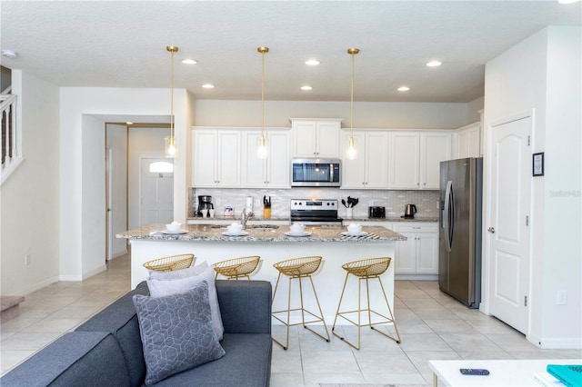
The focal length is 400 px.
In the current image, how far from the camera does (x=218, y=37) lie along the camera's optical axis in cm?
387

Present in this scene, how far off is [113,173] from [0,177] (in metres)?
3.07

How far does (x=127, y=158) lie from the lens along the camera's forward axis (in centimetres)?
869

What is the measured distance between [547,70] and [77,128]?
5943 mm

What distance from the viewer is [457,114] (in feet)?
22.2

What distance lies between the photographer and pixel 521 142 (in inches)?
153

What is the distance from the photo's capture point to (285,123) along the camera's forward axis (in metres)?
6.68

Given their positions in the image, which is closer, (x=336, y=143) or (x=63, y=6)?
(x=63, y=6)

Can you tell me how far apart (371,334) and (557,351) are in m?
1.60

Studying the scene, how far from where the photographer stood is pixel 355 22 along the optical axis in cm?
347

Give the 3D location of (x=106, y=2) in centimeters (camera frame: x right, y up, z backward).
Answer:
(-145, 151, -315)

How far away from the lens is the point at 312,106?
6.71 m

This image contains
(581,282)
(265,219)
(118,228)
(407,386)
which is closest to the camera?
(407,386)

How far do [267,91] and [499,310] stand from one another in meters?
4.21

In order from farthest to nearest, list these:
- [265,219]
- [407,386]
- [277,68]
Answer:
1. [265,219]
2. [277,68]
3. [407,386]

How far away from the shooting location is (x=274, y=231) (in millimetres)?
4398

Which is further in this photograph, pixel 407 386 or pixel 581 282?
pixel 581 282

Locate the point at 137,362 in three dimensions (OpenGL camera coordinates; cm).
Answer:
(-76, -84, -199)

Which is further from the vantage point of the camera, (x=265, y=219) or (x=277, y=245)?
(x=265, y=219)

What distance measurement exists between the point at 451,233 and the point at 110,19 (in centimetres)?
450

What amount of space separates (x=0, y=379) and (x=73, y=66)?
14.4 ft

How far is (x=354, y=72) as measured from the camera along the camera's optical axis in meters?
4.97

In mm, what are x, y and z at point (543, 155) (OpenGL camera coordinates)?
(2256, 337, -3564)
